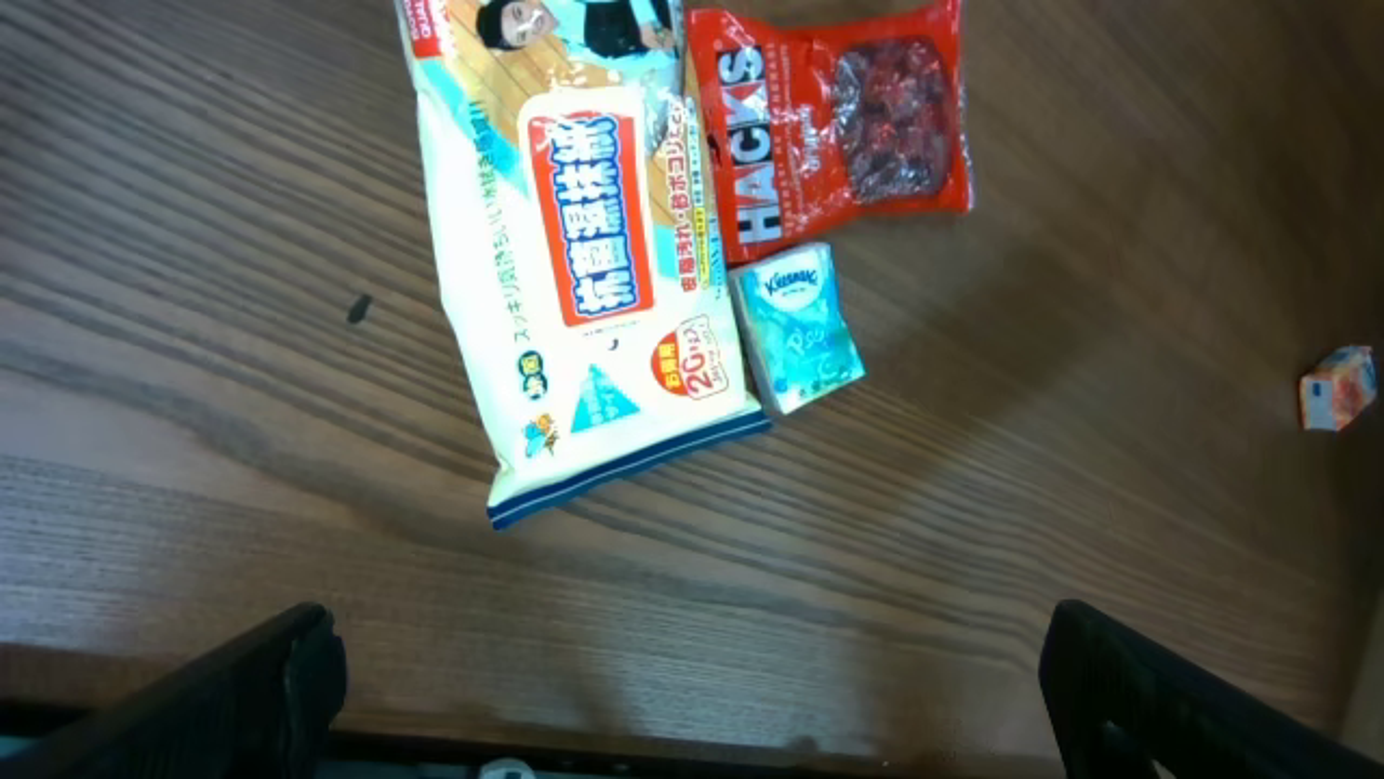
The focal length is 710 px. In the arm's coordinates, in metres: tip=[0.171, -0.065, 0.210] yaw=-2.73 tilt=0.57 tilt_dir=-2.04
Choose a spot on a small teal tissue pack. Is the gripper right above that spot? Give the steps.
Small teal tissue pack: pixel (803, 325)
Spot straight below the gripper: (453, 418)
Offset right in the image ~ 0.157 m
Offset up in the image ~ 0.040 m
Image right, in the arm's axes = (cos(yaw), sin(yaw)) = (cos(-2.73), sin(-2.73)) = (-0.916, -0.400)
Image up, in the arm's axes = (-sin(yaw), cos(yaw)) = (0.400, -0.916)
Move = offset right * image right + offset up * image up = 0.157 * (-0.916, -0.400) + 0.040 * (0.400, -0.916) = (-0.128, -0.099) m
Goal = tip + move = (0.171, -0.065) + (-0.128, -0.099) = (0.043, -0.164) m
Distance to move = sqrt((-0.128)**2 + (-0.099)**2) = 0.162 m
Lined up (within 0.02 m)? 0.162 >= 0.02, so no
